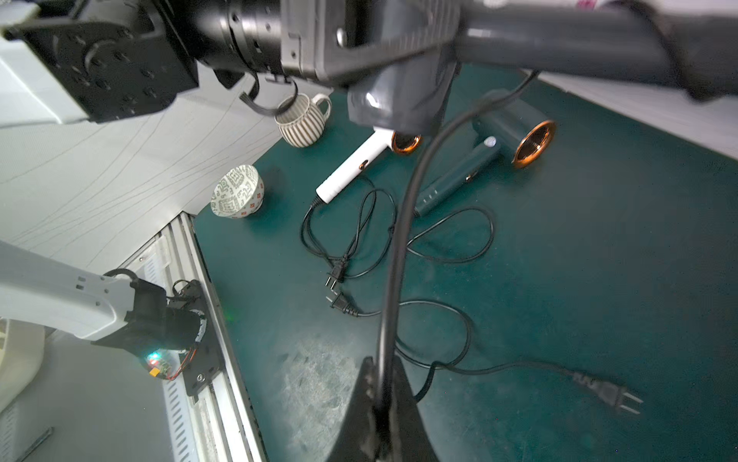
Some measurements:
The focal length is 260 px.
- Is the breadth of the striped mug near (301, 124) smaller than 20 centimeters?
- Yes
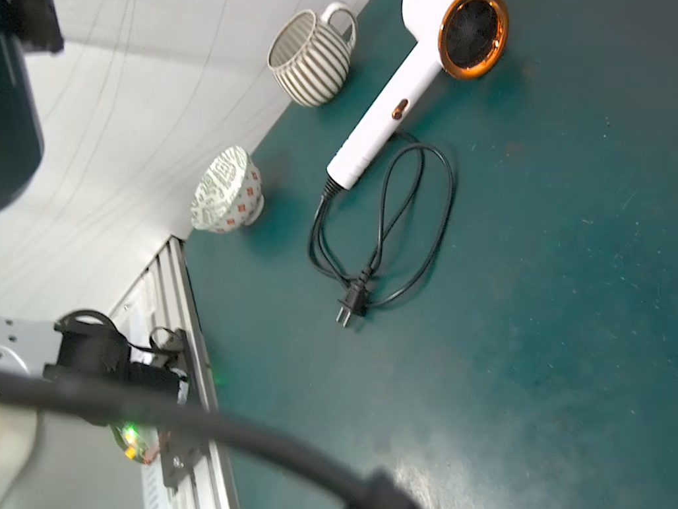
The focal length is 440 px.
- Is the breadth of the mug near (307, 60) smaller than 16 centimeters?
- Yes
